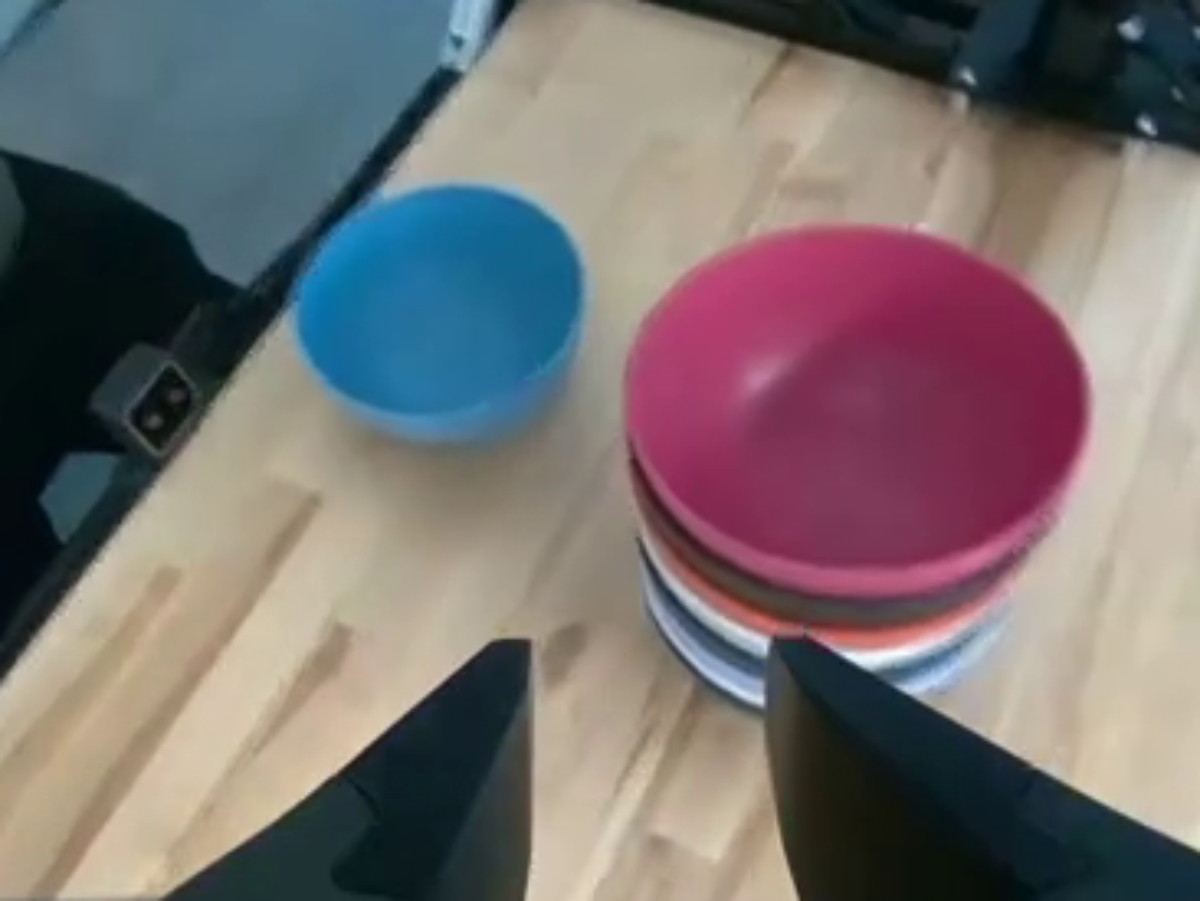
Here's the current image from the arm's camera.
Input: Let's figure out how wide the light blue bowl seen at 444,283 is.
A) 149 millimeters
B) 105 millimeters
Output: A
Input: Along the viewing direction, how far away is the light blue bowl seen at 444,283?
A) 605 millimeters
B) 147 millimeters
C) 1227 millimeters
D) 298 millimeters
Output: A
